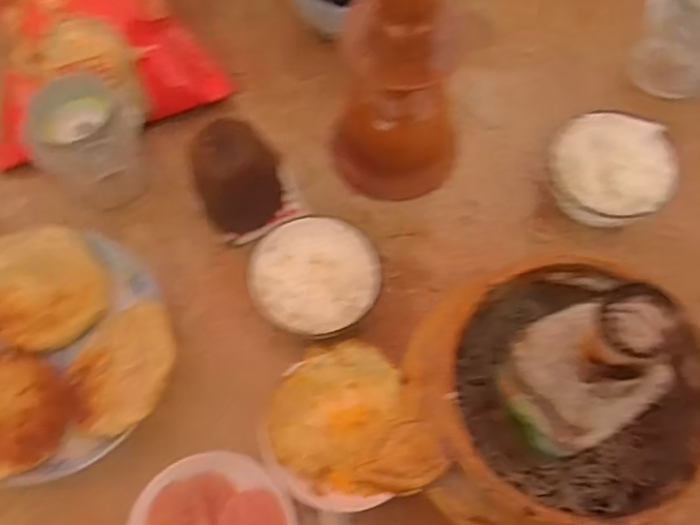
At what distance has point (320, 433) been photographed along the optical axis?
392 millimetres

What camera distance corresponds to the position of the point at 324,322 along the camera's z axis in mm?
409

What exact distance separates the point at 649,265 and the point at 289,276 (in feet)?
0.873

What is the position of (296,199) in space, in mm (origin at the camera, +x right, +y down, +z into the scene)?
(-42, -44, 492)

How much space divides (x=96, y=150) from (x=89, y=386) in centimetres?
16.3

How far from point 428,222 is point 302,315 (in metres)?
0.132

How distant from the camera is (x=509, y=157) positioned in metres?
0.508

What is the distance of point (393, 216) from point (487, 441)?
0.669 feet

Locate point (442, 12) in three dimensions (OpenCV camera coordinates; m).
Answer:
(0.075, -0.202, 0.577)

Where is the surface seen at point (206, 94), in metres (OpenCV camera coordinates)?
(-0.114, -0.126, 0.520)

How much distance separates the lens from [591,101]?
1.758 feet

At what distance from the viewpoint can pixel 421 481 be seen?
0.246 meters

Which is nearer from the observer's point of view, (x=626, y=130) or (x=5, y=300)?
(x=5, y=300)

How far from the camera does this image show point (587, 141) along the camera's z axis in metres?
0.460

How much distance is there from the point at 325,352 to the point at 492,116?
0.242m

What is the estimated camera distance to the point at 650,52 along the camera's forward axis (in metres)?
0.518

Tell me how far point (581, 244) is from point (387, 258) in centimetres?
14.2

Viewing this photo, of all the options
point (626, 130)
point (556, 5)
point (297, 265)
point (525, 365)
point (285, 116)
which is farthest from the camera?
point (556, 5)

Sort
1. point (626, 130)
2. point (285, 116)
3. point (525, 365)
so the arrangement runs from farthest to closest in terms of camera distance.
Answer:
point (285, 116), point (626, 130), point (525, 365)

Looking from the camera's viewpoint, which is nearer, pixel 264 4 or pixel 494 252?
pixel 494 252

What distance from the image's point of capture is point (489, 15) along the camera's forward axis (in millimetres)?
579

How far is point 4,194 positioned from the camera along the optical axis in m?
0.504
